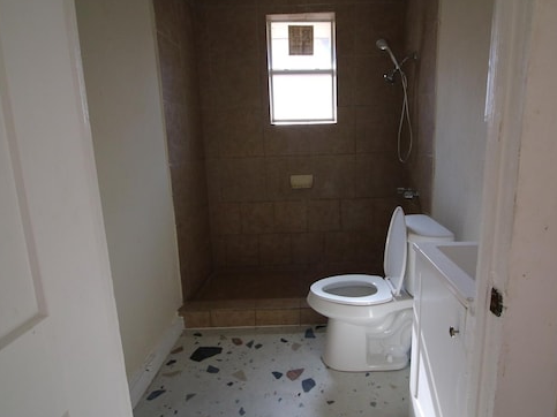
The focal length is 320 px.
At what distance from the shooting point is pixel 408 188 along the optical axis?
2429 millimetres

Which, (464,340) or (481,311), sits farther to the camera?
(464,340)

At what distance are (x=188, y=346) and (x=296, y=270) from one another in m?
1.16

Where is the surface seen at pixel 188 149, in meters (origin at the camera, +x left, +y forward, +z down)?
(0.66, 2.48, -0.44)

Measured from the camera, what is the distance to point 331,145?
2716 mm

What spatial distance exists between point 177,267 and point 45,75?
1.89 m

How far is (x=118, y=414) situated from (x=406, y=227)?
4.35 feet

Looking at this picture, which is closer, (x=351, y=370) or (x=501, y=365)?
(x=501, y=365)

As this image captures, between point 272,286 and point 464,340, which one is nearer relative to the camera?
point 464,340

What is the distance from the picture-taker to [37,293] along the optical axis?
50 cm

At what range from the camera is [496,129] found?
52 centimetres

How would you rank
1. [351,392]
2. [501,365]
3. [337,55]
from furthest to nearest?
[337,55]
[351,392]
[501,365]

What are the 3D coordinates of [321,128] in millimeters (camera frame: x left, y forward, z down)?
(-375, 2696, -681)

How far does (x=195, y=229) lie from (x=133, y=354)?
1078mm

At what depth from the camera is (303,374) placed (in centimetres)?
173

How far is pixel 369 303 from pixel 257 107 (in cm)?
185

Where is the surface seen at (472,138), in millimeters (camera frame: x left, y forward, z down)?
(-912, 1412, -327)

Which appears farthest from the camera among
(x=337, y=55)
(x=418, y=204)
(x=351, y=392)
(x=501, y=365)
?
(x=337, y=55)

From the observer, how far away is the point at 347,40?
253 centimetres

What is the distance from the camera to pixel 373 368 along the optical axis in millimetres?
1701

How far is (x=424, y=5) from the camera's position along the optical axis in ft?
6.47

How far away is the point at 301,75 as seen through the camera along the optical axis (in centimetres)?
273

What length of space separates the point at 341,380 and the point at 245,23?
8.65 feet
